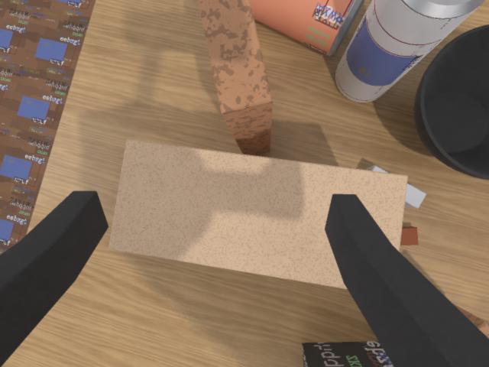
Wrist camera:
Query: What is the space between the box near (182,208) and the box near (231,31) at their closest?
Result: Around 0.015m
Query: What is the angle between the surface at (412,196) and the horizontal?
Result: Around 0°
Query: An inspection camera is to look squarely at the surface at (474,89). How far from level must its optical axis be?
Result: Around 37°
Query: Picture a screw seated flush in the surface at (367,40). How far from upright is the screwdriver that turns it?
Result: Around 90°
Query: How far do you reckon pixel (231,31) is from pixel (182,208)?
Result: Around 0.100m
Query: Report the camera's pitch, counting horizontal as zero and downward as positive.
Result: Around 84°
